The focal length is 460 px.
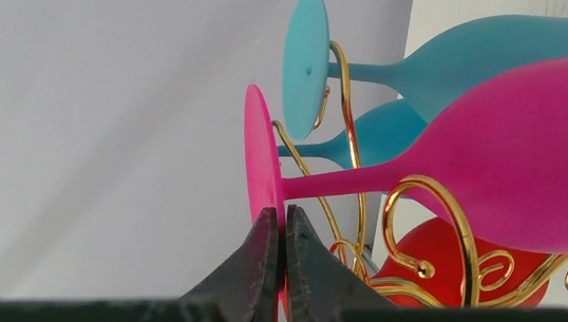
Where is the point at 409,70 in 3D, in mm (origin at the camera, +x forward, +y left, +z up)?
(240, -66, 48)

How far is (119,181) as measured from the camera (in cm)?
71.8

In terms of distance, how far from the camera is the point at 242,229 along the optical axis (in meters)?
0.817

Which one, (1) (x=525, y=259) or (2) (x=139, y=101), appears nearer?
(1) (x=525, y=259)

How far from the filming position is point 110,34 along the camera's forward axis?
0.630 m

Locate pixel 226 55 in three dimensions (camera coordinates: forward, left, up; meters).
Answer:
(0.685, 0.087, 0.159)

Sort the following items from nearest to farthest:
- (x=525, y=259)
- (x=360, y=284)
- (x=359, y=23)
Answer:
(x=360, y=284) → (x=525, y=259) → (x=359, y=23)

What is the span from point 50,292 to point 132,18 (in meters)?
0.474

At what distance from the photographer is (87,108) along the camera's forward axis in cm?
66.1

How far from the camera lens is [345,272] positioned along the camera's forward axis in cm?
8.6

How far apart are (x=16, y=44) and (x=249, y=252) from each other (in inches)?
25.09

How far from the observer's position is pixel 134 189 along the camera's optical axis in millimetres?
730

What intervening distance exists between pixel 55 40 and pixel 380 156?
1.662ft

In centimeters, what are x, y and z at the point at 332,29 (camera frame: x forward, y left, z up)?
(71.7, -7.6, 20.8)

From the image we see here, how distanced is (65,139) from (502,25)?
615 millimetres

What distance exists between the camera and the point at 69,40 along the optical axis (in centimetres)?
61.9

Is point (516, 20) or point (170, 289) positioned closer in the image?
point (516, 20)

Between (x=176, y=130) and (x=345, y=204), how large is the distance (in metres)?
0.337

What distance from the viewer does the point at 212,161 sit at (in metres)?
0.748

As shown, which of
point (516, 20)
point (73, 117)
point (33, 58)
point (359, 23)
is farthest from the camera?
point (359, 23)

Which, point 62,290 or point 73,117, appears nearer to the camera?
point 73,117

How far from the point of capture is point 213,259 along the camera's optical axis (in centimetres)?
82.6

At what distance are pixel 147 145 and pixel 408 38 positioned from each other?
0.447 m
